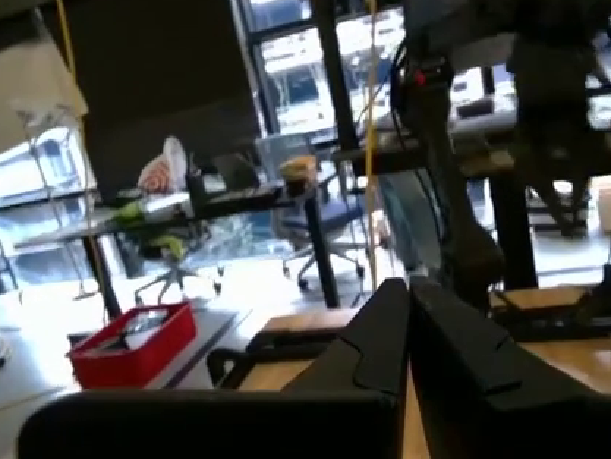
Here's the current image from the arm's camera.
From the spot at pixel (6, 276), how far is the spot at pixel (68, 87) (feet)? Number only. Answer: 6
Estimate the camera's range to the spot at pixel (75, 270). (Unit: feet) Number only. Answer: 14
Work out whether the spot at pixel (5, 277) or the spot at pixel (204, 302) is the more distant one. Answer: spot at pixel (5, 277)
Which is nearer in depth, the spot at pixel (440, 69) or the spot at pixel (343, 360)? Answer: spot at pixel (343, 360)
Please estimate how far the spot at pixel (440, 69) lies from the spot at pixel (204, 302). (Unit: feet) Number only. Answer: 10
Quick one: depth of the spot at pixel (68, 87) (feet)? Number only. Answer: 13
